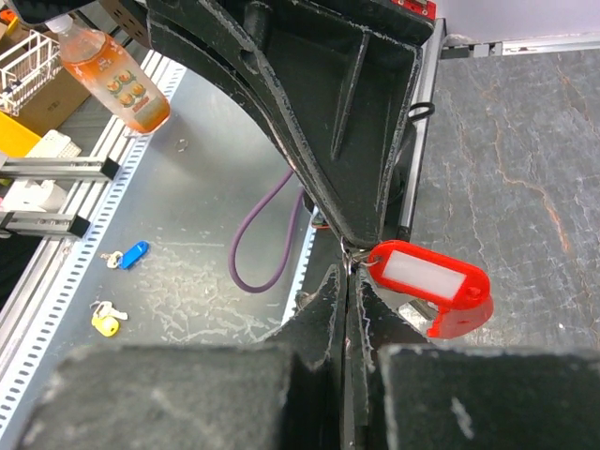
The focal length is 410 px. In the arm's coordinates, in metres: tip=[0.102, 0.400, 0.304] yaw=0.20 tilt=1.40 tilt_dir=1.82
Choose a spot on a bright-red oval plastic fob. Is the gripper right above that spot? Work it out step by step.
Bright-red oval plastic fob: at (414, 271)
Where the gripper would land: (425, 381)
Offset right in the picture ≈ 0.023 m (measured in the arm's xy plane; from this camera angle, the point appears left of the landing spot)
Offset up in the picture ≈ 0.002 m
Picture right, in the arm's axes = (cos(yaw), sin(yaw)) = (cos(0.20), sin(0.20)) = (0.980, 0.199)
Picture up, in the arm's axes = (-sin(yaw), cos(yaw)) = (-0.199, 0.980)
Move = offset right × picture right + offset up × picture up = 0.023 × (0.980, 0.199) + 0.002 × (-0.199, 0.980) = (0.022, 0.007) m
Goal = tip + move = (0.102, 0.400) + (0.022, 0.007) = (0.124, 0.407) m
Distance to move = √(0.022² + 0.007²) = 0.023 m
Lined up (within 0.02 m)? 0.023 ≥ 0.02, so no
